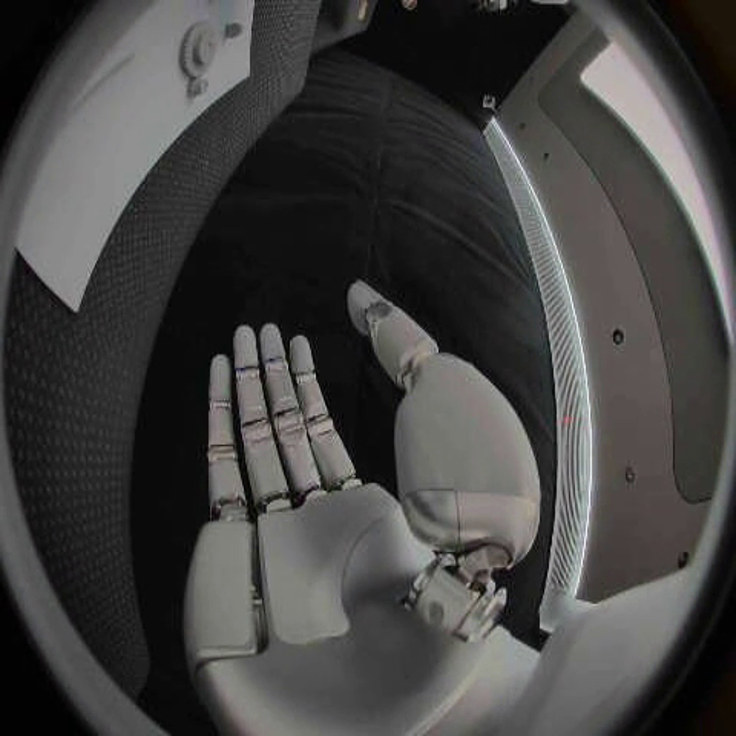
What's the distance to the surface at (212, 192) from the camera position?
around 24.6 centimetres

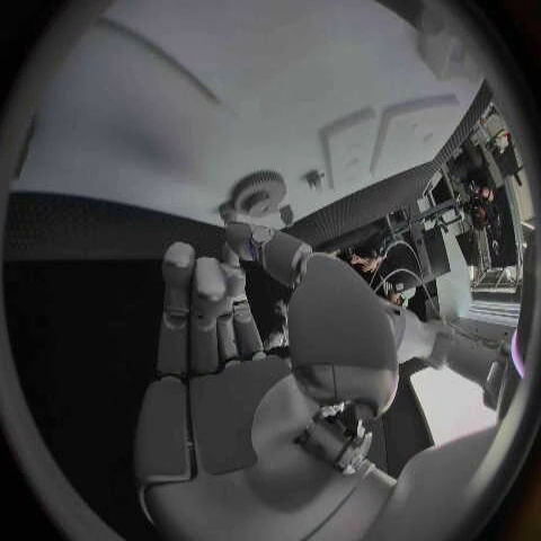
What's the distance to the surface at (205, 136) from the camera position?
around 8.4 centimetres

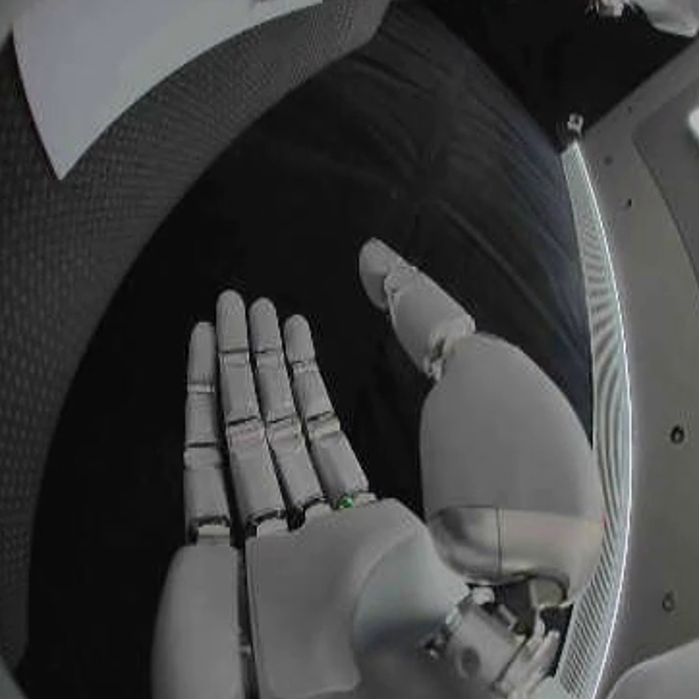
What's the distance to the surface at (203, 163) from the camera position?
around 27.6 centimetres

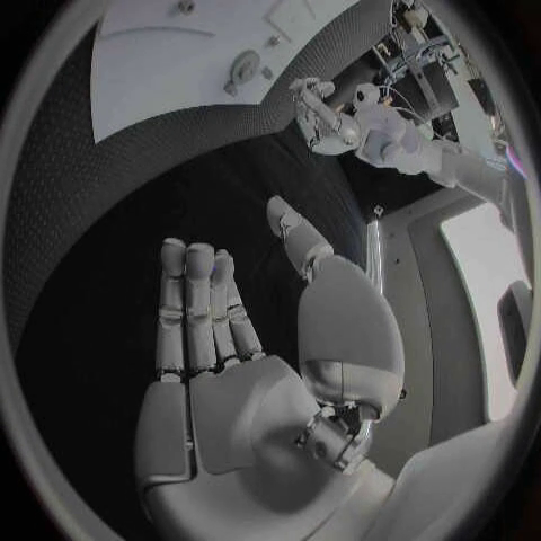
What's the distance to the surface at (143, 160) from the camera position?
around 18.8 centimetres

